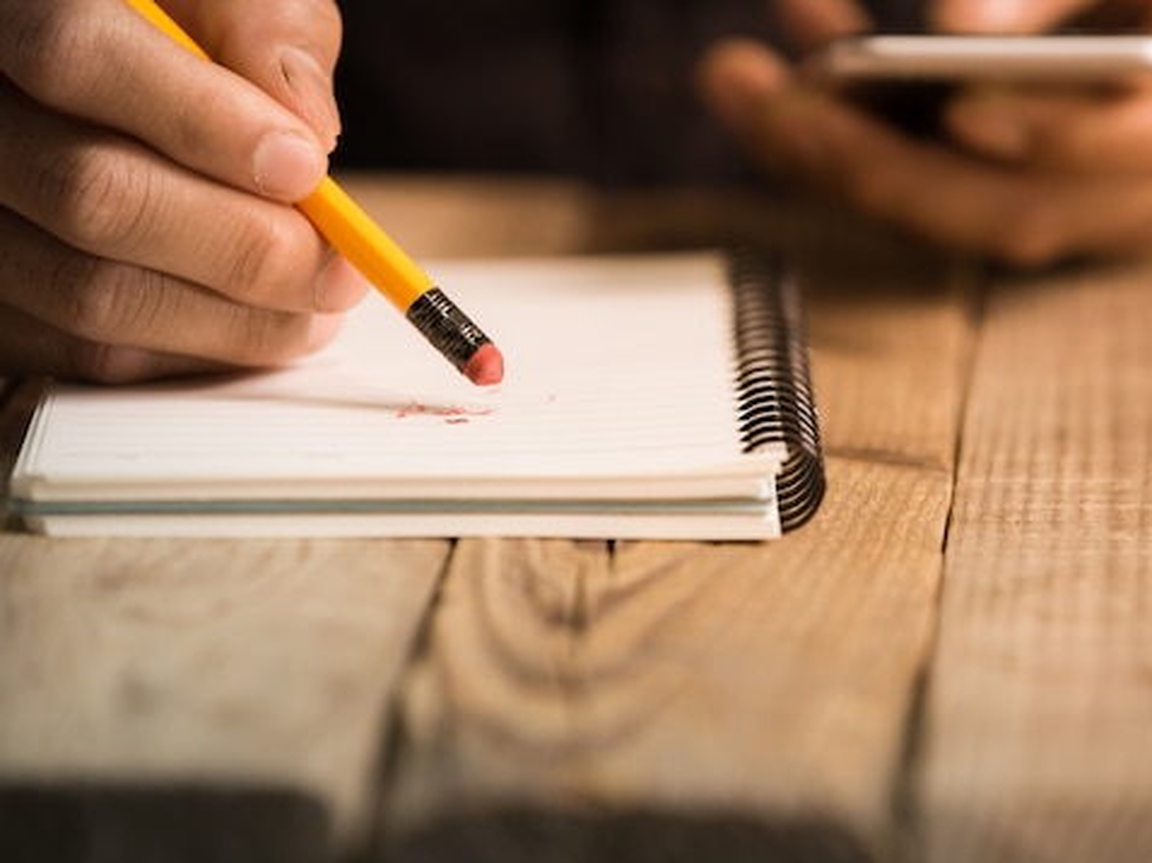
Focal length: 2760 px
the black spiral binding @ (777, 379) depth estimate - 0.40 m
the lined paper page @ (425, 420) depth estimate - 0.39 m
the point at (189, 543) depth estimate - 0.37 m
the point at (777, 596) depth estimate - 0.36 m
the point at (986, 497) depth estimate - 0.39 m
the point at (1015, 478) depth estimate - 0.40 m
